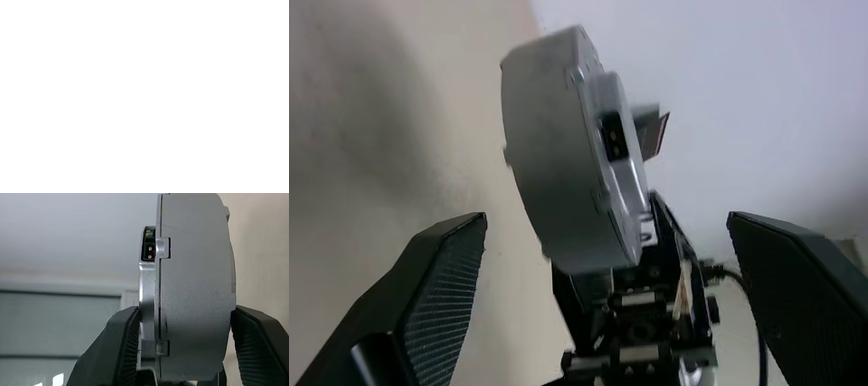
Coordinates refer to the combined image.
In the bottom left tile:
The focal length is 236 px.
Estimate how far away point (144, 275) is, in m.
0.10
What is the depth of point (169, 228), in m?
0.10
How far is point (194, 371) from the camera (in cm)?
10.0
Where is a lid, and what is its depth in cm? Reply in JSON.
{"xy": [198, 280], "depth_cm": 9.1}
